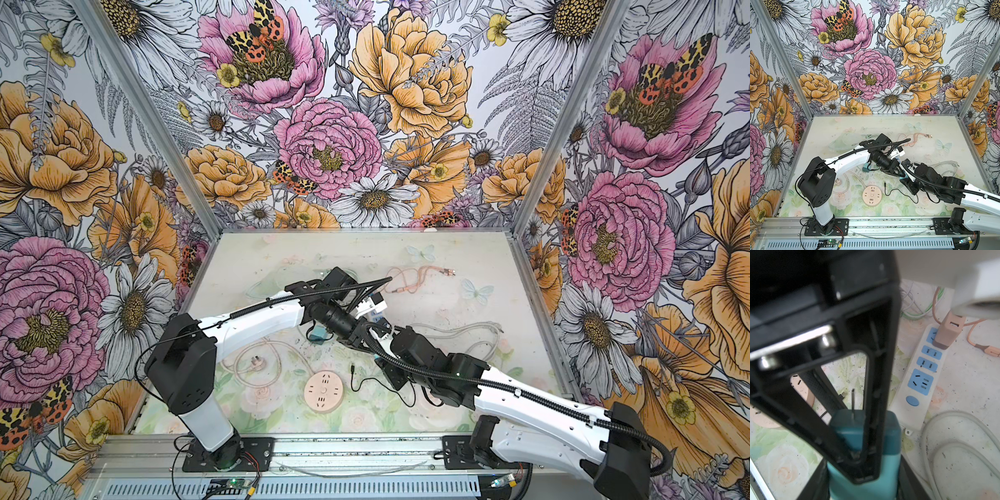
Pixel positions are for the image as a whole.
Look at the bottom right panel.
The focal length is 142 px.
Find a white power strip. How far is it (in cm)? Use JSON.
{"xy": [921, 378], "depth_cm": 23.6}
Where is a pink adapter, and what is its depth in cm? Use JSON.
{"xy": [948, 334], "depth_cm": 22.0}
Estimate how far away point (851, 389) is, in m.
0.262
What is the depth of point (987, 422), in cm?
23.9
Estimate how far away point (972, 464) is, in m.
0.219
